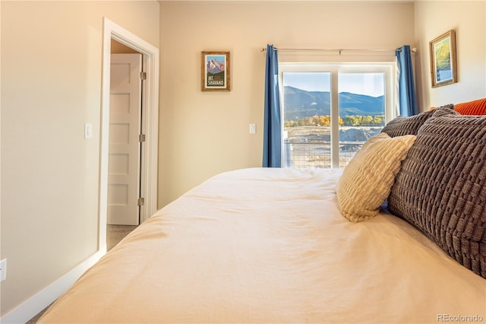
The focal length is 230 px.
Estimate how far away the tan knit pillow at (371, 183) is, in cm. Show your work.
Edges: (388, 134), (347, 219)
Physical size ≈ 33.5 cm
Size in pixels = √((388 - 347)² + (219 - 134)²) = 94 px
Depth = focal length · physical size / size in pixels = 230 · 33.5 / 94 = 82.0 cm
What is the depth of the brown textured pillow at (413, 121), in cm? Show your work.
Edges: (384, 126), (454, 109)
Physical size ≈ 30.8 cm
Size in pixels = √((454 - 384)² + (126 - 109)²) = 72 px
Depth = focal length · physical size / size in pixels = 230 · 30.8 / 72 = 98.4 cm
